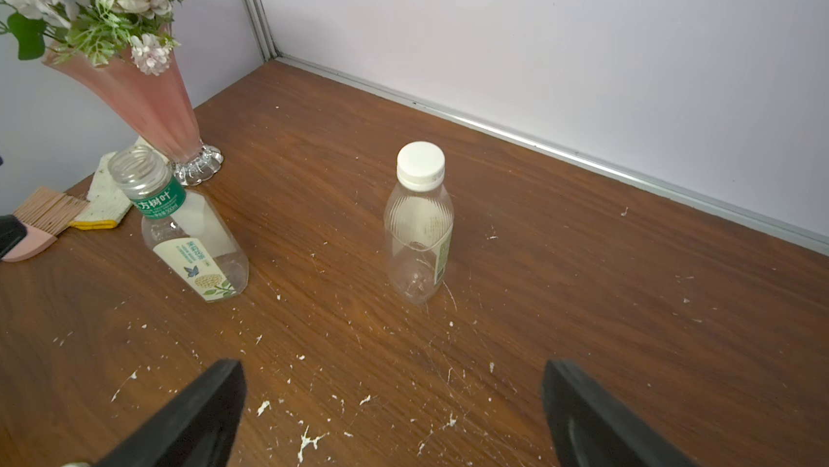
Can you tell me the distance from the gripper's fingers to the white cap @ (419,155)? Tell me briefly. Looks like 8.2 in.
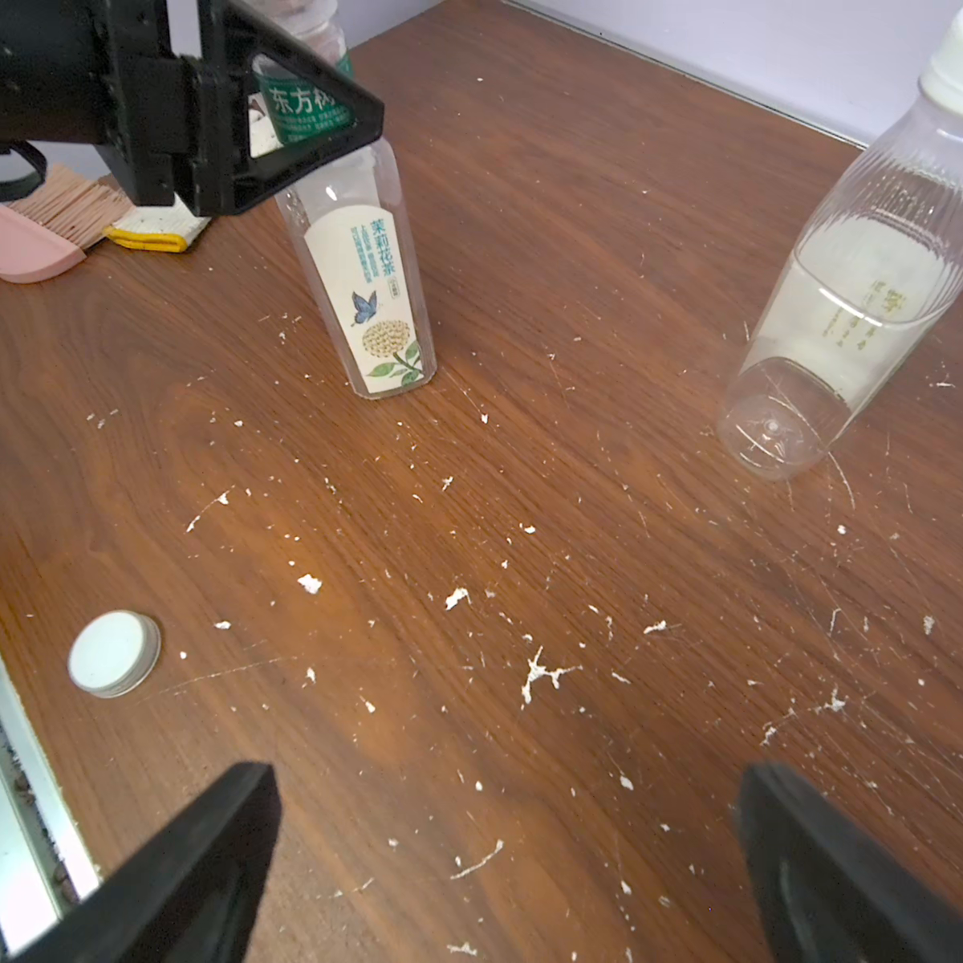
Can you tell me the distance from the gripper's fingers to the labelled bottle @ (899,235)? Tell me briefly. Looks like 9.1 in.
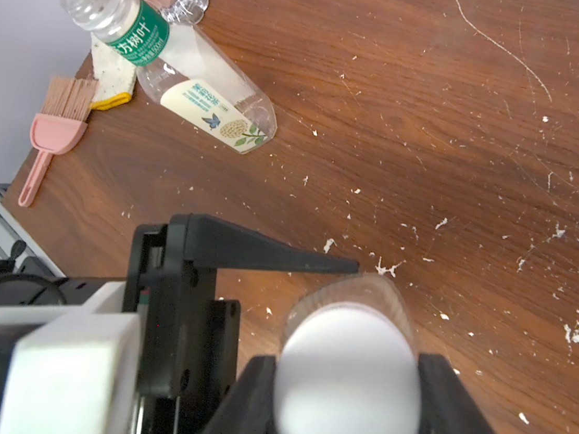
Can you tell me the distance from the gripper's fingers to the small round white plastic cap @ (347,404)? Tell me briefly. Looks like 0.5 in.
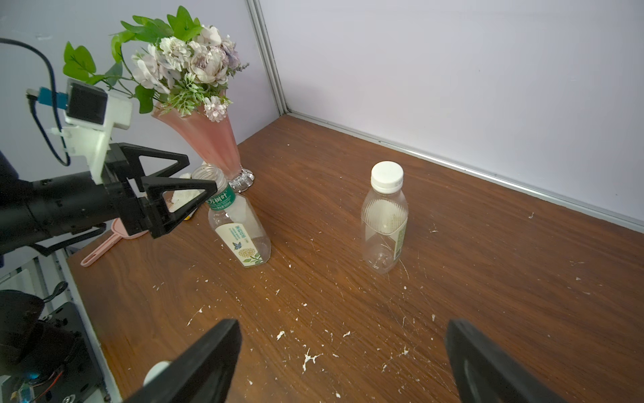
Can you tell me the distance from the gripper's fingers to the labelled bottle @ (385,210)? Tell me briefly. Looks like 9.1 in.
